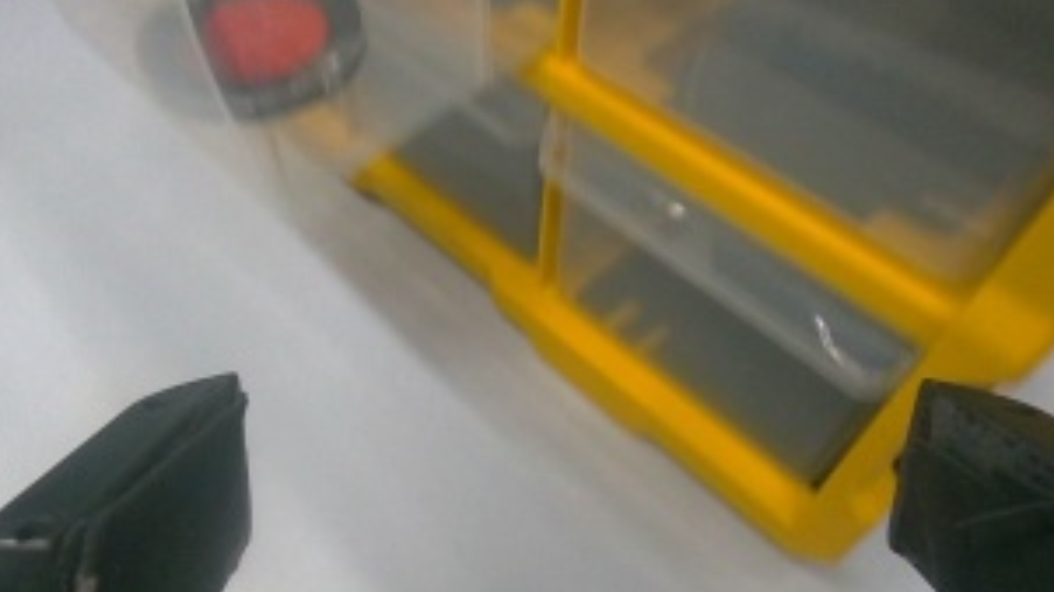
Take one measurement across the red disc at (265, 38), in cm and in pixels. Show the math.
True size ≈ 2.5 cm
Edges: (208, 38), (327, 38)
Size in the image = 327 - 208 = 119 px
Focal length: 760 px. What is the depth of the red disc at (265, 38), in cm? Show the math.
Distance from the camera = focal length * true size / size in the image = 760 * 2.5 / 119 = 16.0 cm
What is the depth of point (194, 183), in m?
0.36
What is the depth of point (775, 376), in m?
0.22
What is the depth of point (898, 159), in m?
0.15
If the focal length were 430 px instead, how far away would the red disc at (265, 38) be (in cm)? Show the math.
Distance from the camera = focal length * true size / size in the image = 430 * 2.5 / 119 = 9.0 cm
